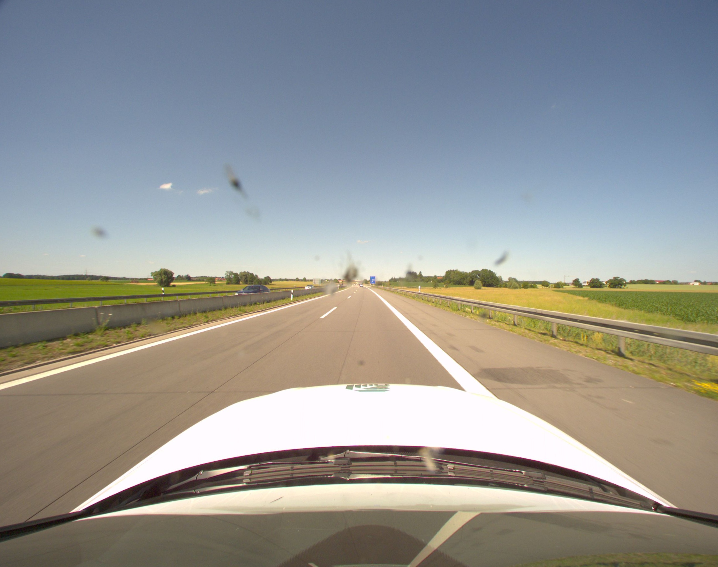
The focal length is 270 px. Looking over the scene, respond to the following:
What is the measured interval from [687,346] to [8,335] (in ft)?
43.3

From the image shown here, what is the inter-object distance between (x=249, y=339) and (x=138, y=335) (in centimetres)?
365

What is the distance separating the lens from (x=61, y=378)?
15.1 ft

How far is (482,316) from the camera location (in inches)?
482

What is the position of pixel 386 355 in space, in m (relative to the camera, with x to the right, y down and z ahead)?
(0.46, 1.53, 5.63)

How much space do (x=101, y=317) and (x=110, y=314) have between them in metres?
0.34

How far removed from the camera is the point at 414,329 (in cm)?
881

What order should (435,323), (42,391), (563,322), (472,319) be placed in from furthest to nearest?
(472,319) → (435,323) → (563,322) → (42,391)

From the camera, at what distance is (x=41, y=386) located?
167 inches

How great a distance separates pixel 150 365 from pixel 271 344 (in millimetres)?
2417

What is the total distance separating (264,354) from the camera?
235 inches

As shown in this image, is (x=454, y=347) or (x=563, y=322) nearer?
(x=454, y=347)

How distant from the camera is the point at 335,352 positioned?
236 inches

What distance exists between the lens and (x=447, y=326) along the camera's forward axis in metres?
9.45

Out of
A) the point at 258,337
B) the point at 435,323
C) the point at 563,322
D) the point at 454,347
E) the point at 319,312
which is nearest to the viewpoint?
the point at 454,347

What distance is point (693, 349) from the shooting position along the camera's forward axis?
407 centimetres

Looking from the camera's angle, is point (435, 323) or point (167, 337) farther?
point (435, 323)

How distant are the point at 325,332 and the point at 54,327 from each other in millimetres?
7054

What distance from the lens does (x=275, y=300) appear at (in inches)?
904

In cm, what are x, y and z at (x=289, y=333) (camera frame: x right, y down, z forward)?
(-237, 160, 848)

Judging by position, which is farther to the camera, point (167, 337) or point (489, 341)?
point (167, 337)

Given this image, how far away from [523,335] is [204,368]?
314 inches

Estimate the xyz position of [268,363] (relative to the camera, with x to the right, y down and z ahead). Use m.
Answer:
(-1.85, 1.57, 5.23)
